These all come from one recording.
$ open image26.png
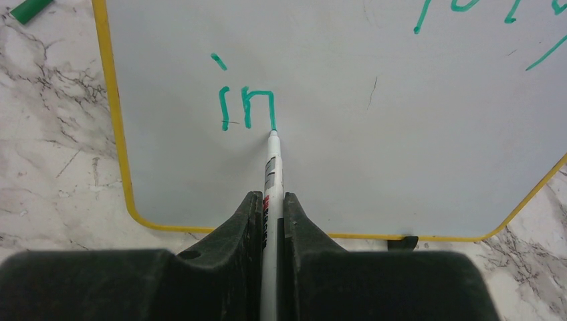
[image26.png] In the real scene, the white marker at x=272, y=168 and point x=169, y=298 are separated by 12.0 cm, point to point.
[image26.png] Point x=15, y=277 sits 3.2 cm from the camera.
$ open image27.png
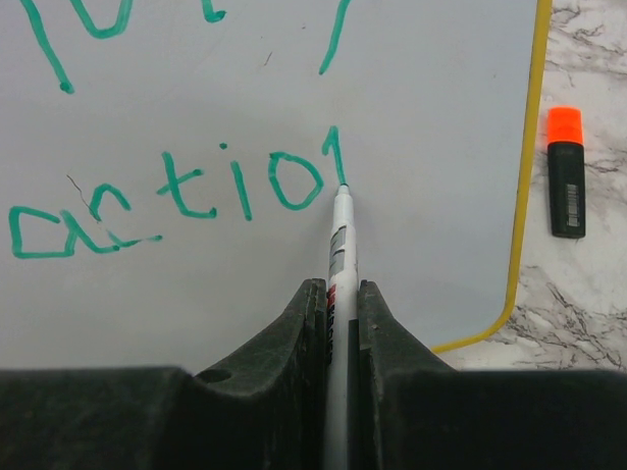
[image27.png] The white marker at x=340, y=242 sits 16.2 cm from the camera.
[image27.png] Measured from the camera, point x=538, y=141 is 33.5 cm away.
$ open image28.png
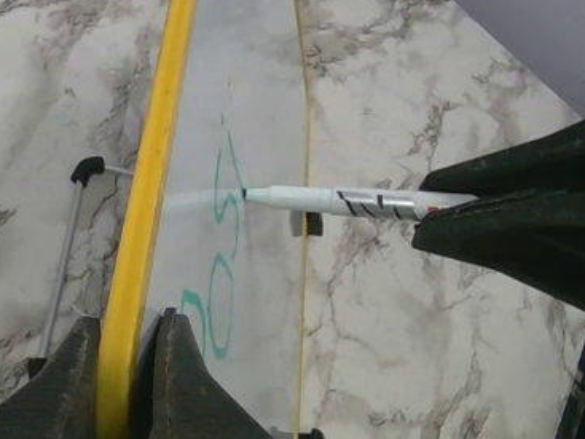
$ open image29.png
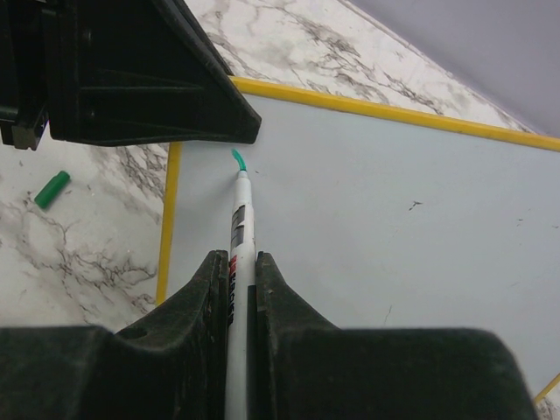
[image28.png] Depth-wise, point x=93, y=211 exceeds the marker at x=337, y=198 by 17.3 cm.
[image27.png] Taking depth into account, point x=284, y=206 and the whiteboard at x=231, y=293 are 5.2 cm apart.
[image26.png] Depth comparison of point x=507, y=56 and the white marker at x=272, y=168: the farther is point x=507, y=56.
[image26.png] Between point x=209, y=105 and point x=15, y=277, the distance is 15.3 cm.
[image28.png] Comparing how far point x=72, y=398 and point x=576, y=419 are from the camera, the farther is point x=576, y=419.
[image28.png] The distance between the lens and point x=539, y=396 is 54.6 cm.
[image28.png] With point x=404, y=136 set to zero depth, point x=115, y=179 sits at -18.2 cm.
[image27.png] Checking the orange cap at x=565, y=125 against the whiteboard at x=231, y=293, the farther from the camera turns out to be the orange cap.
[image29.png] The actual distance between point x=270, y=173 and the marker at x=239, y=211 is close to 4.0 cm.
